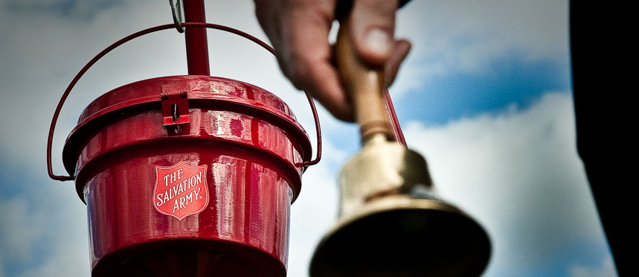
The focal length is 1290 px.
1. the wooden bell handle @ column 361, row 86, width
0.02m.
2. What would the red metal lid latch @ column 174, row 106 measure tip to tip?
0.04m.
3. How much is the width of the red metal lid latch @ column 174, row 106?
0.03m.
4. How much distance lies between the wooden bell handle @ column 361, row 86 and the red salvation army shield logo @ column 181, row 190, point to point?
0.62m.
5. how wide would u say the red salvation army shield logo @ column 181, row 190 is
0.06m.
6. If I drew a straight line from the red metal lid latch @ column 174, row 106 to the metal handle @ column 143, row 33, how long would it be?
0.19m.
